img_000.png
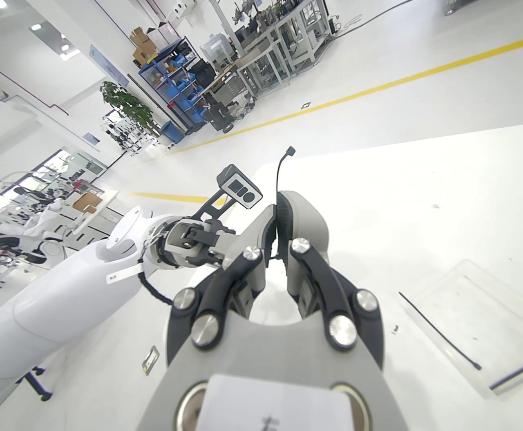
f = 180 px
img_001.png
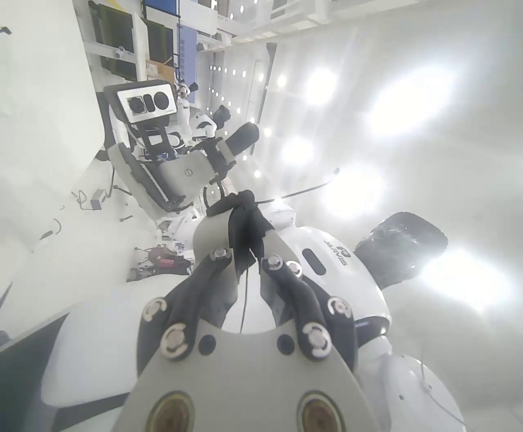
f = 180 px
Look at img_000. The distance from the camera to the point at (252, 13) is 3.51 metres.
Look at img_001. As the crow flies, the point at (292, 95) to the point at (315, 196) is 2.77 metres.
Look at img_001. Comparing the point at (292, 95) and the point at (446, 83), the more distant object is the point at (292, 95).
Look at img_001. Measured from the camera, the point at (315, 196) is 4.49 metres away.
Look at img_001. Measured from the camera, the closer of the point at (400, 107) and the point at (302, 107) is the point at (400, 107).
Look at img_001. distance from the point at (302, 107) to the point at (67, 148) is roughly 5.23 metres
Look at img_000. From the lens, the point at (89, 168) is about 5.14 metres away.
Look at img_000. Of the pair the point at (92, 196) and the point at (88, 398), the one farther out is the point at (92, 196).
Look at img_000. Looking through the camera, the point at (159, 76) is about 3.98 metres away.
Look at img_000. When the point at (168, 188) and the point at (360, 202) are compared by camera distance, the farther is the point at (168, 188).
